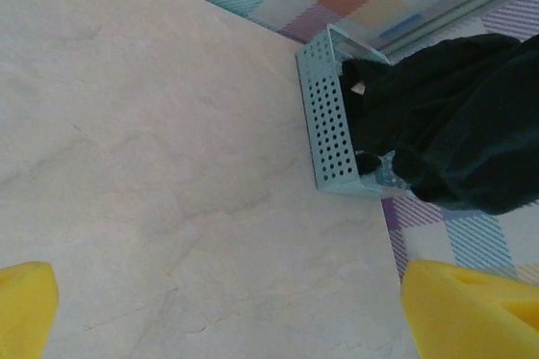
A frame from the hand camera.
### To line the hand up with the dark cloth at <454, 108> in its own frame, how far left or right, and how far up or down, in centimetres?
Right 21.3 centimetres, then down 5.6 centimetres.

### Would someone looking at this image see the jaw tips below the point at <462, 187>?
Yes.

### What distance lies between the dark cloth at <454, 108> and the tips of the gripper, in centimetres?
Around 33.8 centimetres.

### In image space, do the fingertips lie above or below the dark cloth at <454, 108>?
Below.

